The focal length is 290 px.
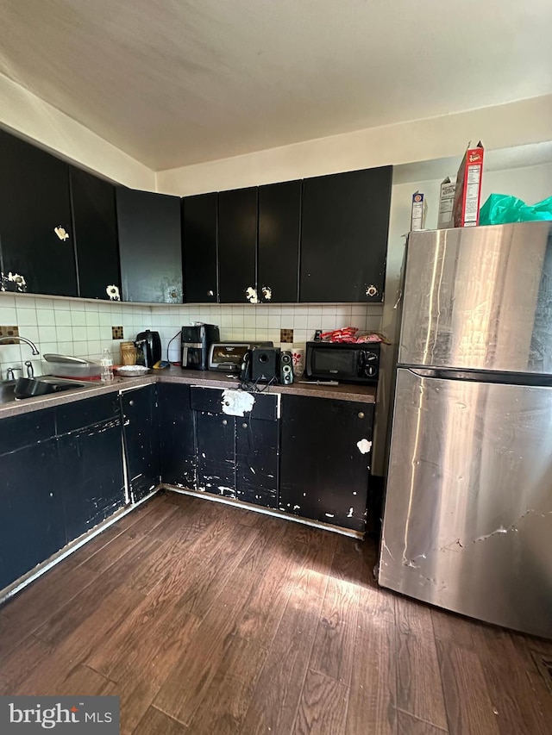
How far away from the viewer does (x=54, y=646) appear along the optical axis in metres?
1.10

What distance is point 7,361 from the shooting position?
5.38ft

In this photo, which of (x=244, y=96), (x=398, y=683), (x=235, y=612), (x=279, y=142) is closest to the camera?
(x=398, y=683)

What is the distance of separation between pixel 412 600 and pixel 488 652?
0.29m

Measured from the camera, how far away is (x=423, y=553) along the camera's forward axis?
1271mm

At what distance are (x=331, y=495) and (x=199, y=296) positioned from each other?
5.16 feet

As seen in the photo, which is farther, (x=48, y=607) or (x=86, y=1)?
(x=48, y=607)

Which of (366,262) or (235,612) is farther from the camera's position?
(366,262)

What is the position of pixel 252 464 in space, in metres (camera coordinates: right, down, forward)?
(-0.15, 0.61, 1.84)

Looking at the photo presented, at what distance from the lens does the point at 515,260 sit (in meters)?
1.01

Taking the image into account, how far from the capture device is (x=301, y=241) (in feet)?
5.91

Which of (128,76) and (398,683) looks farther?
(128,76)

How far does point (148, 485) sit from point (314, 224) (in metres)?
2.02

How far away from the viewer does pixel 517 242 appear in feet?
3.28

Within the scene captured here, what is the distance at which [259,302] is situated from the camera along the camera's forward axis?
1.95 meters

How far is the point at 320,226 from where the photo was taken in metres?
1.75

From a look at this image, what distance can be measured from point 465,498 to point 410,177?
1837 mm

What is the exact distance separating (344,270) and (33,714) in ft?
7.24

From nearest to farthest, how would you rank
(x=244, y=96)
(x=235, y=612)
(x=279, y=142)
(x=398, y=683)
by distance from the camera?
(x=398, y=683)
(x=235, y=612)
(x=244, y=96)
(x=279, y=142)

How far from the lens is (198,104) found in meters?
1.55

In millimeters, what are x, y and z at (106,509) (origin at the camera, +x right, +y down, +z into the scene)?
(-991, 832, 1700)

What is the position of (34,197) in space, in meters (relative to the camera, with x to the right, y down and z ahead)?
(-1.21, -0.85, 1.46)

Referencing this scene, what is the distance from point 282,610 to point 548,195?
8.43 feet
